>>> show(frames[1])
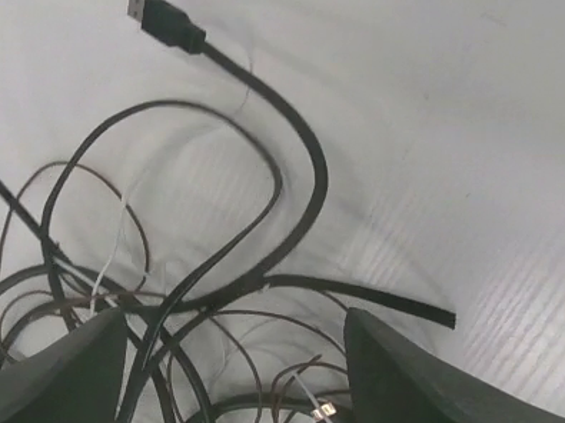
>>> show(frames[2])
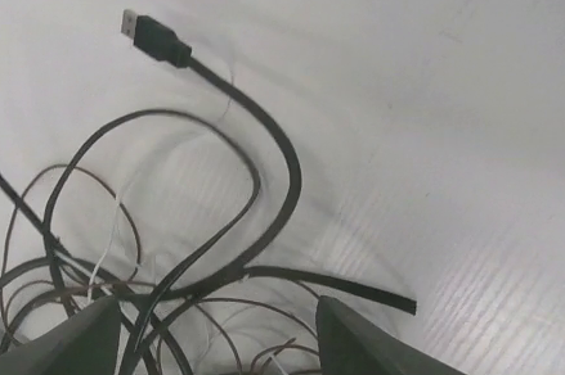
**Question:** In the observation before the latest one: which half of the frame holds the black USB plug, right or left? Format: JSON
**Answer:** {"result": "left"}

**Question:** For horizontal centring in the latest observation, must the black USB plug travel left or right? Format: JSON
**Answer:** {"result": "right"}

